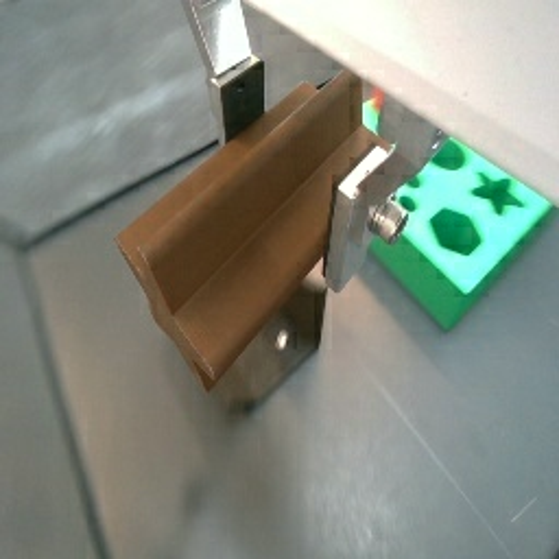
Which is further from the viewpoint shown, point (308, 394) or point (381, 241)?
point (381, 241)

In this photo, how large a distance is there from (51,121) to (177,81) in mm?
165

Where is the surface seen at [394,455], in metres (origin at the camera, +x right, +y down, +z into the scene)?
(0.104, 0.113, 0.290)

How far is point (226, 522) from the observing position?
0.268 meters

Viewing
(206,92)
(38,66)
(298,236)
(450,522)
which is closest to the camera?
(298,236)

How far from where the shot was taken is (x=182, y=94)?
48.0cm

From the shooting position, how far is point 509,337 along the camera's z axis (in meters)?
0.344

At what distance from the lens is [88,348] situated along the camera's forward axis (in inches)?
13.56

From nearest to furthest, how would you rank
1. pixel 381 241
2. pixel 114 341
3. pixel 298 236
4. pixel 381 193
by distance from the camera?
1. pixel 381 193
2. pixel 298 236
3. pixel 114 341
4. pixel 381 241

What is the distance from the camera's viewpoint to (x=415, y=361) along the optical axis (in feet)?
1.091

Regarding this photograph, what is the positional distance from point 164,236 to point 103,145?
0.404 meters

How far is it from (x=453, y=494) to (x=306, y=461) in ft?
0.392

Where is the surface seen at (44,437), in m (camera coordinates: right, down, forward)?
(-0.190, 0.099, 0.280)

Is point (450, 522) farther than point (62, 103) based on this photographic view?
No

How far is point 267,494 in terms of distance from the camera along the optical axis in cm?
27.7

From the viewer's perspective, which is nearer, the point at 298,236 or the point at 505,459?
the point at 298,236

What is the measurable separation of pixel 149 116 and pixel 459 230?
404mm

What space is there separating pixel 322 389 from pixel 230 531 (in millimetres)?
120

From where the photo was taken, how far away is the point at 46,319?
14.24 inches

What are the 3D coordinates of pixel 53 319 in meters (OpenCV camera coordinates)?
(-0.235, 0.033, 0.361)

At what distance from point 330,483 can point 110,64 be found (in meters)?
0.459

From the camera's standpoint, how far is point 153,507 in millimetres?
274

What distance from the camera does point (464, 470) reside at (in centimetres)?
28.3
